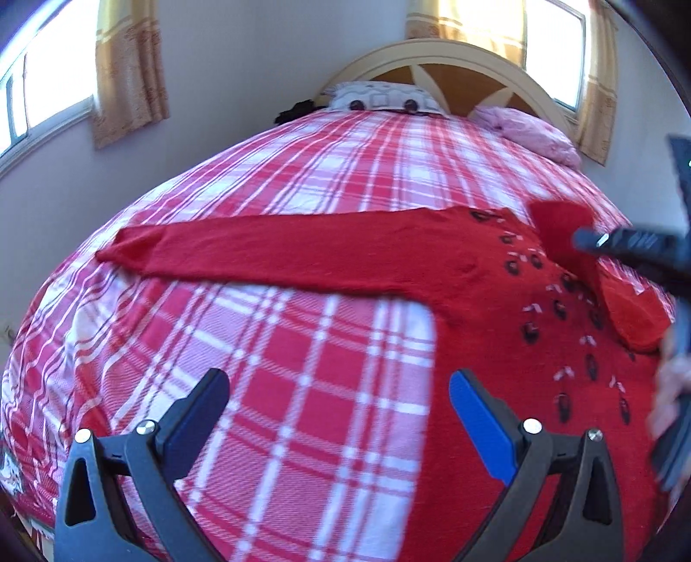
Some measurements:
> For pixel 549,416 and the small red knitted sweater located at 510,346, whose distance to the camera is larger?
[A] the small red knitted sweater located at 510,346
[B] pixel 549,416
A
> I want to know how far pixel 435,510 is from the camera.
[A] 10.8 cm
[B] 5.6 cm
A
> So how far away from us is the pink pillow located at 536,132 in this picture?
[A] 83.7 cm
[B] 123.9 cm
A
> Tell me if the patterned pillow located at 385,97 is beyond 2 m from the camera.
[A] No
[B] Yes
A
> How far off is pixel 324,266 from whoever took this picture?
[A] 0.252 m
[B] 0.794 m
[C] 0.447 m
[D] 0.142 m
A
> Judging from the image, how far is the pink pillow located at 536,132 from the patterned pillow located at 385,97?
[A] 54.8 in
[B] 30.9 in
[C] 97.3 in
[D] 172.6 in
B
